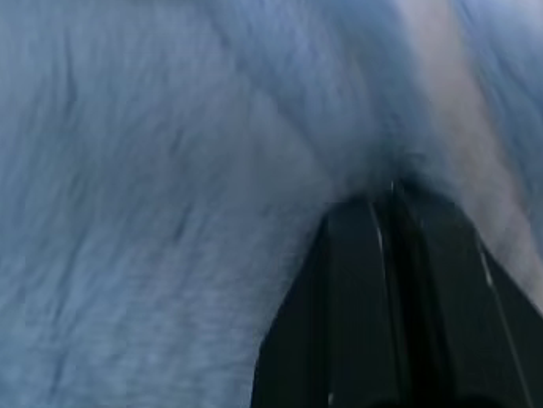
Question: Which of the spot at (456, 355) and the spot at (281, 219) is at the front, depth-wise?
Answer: The spot at (456, 355)

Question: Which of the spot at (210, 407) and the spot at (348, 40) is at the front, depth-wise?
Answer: The spot at (210, 407)

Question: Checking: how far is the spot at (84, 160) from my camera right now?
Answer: Roughly 0.080 metres

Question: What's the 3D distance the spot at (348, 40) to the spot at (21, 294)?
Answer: Roughly 0.056 metres

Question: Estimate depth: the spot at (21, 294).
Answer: Roughly 0.074 metres

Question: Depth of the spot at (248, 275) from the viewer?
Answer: Roughly 0.077 metres

